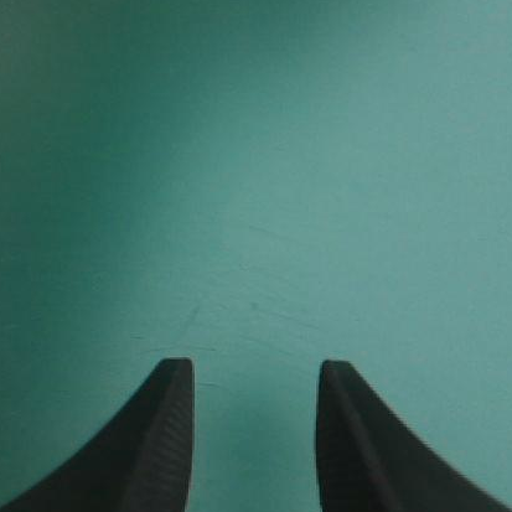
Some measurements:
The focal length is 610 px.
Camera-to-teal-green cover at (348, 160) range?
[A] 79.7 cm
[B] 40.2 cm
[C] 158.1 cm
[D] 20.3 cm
[B] 40.2 cm
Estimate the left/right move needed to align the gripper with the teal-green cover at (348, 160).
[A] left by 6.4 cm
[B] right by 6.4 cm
[B] right by 6.4 cm
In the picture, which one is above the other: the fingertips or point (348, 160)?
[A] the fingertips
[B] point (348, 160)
[B] point (348, 160)
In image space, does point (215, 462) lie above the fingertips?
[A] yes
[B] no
[B] no
